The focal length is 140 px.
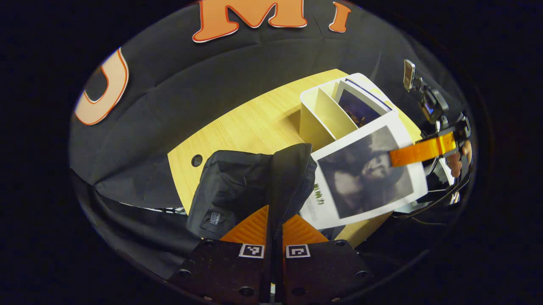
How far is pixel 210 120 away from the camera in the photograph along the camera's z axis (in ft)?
1.711

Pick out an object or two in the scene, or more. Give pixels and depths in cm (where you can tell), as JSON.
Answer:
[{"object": "wooden table", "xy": [237, 127], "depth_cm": 51.7}, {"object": "cream rack", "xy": [322, 118]}, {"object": "black schoolbag", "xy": [237, 187], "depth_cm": 35.3}, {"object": "white book", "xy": [365, 178]}]

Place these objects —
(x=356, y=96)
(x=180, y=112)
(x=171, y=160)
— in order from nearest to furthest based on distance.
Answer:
(x=356, y=96) < (x=180, y=112) < (x=171, y=160)

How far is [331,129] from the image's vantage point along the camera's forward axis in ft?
1.384

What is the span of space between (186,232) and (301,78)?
46.16 inches

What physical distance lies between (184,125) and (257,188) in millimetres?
393

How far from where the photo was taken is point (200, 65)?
0.256 m

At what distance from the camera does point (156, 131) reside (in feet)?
1.191

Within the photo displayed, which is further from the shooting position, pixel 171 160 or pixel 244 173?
pixel 171 160

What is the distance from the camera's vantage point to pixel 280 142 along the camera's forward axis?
1.550 feet

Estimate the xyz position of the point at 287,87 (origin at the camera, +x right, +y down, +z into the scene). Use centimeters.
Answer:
(8.2, -37.1, 57.5)

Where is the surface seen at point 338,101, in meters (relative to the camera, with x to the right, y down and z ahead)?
(0.212, -0.190, 0.356)

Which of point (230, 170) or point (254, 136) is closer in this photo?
point (230, 170)

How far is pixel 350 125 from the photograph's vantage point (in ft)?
1.060

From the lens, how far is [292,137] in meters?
0.474

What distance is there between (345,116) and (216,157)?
0.397 m

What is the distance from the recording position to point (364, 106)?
280 mm

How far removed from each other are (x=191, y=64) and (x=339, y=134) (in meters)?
0.511
